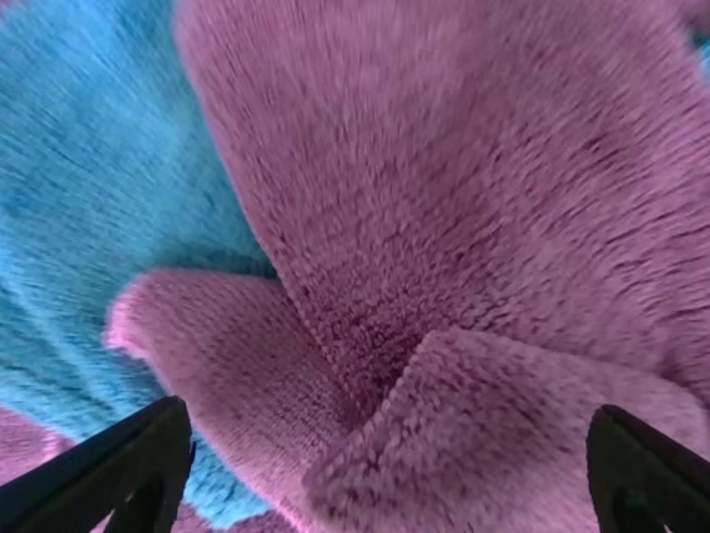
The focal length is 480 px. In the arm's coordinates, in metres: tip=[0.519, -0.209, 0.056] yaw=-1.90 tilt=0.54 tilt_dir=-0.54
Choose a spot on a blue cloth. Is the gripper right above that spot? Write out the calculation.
Blue cloth: at (51, 222)
Spot straight below the gripper: (370, 407)
Offset right in the picture ≈ -0.084 m
Offset up in the picture ≈ 0.046 m
Picture right, in the arm's axes = (cos(yaw), sin(yaw)) = (cos(-1.90), sin(-1.90)) = (-0.323, -0.946)
Picture up, in the arm's axes = (-sin(yaw), cos(yaw)) = (0.946, -0.323)
Move = offset right × picture right + offset up × picture up = -0.084 × (-0.323, -0.946) + 0.046 × (0.946, -0.323) = (0.071, 0.065) m
Target = tip + move = (0.519, -0.209) + (0.071, 0.065) = (0.590, -0.144) m
Length of the move = √(0.071² + 0.065²) = 0.096 m
Lined up (within 0.02 m)? 0.096 ≥ 0.02, so no
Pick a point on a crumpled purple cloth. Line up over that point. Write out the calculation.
Crumpled purple cloth: at (511, 253)
Spot straight below the gripper: (370, 407)
Offset right in the picture ≈ 0.039 m
Offset up in the picture ≈ 0.042 m
Picture right, in the arm's axes = (cos(yaw), sin(yaw)) = (cos(-1.90), sin(-1.90)) = (-0.323, -0.946)
Picture up, in the arm's axes = (-sin(yaw), cos(yaw)) = (0.946, -0.323)
Move = offset right × picture right + offset up × picture up = 0.039 × (-0.323, -0.946) + 0.042 × (0.946, -0.323) = (0.027, -0.050) m
Target = tip + move = (0.519, -0.209) + (0.027, -0.050) = (0.546, -0.259) m
Length of the move = √(0.027² + (-0.050)²) = 0.057 m
Lined up already (within 0.02 m)? 0.057 ≥ 0.02, so no
